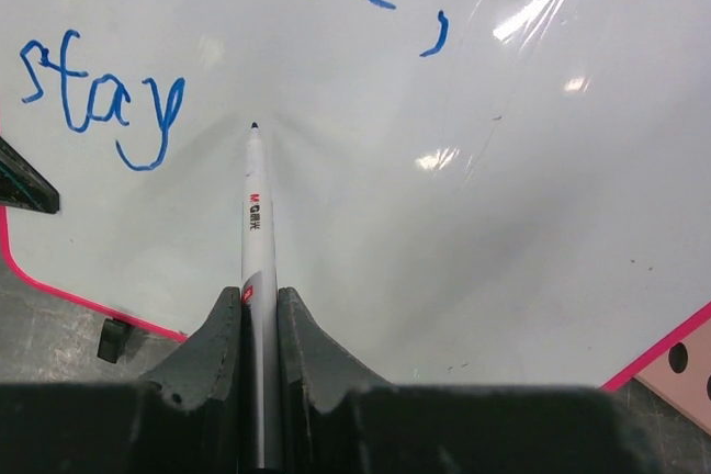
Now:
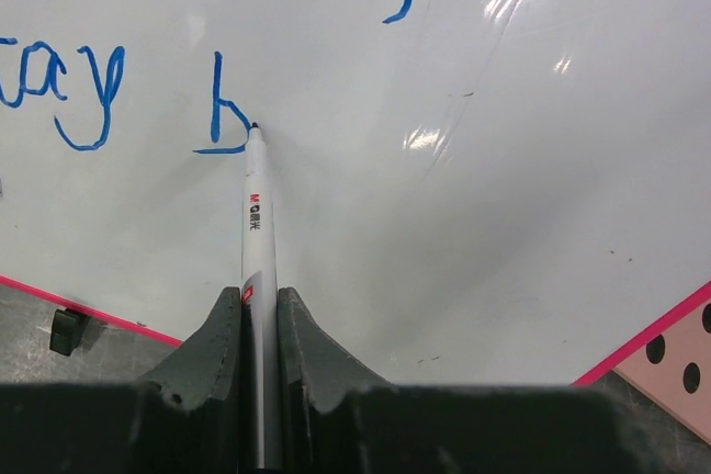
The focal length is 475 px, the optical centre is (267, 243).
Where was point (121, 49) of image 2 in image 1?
[181, 80]
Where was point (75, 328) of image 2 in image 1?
[122, 337]
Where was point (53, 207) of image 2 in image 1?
[108, 223]
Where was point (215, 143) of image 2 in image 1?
hidden
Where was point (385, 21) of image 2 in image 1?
[422, 54]
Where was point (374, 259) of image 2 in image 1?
[408, 270]
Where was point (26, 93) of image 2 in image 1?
[92, 120]
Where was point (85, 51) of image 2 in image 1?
[148, 82]
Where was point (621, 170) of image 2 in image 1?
[639, 186]
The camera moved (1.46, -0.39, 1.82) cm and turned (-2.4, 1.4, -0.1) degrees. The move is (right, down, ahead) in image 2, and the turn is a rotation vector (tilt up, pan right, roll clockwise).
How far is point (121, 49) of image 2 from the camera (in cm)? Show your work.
Match in image 1: (181, 80)
Lens distortion: small
Corrected for the turn = (181, 80) rotated by (2.4, -1.4, 0.1) degrees = (168, 56)
Parallax in x = 168 - 121 = 47 px
Pixels from centre = 168 - 267 = -99 px
Depth = (focal length * move right - pixels from centre * move ahead) / parallax = (475 * 1.46 - (-99) * 1.82) / 47 = (693.5 - (-180.18)) / 47 = 873.68 / 47 = 18.6 cm
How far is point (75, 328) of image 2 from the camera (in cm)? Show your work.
Match in image 1: (122, 337)
Lens distortion: small
Corrected for the turn = (122, 337) rotated by (2.4, -1.4, 0.1) degrees = (110, 317)
Parallax in x = 110 - 75 = 35 px
Pixels from centre = 110 - 267 = -157 px
Depth = (focal length * move right - pixels from centre * move ahead) / parallax = (475 * 1.46 - (-157) * 1.82) / 35 = (693.5 - (-285.74)) / 35 = 979.24 / 35 = 28.0 cm
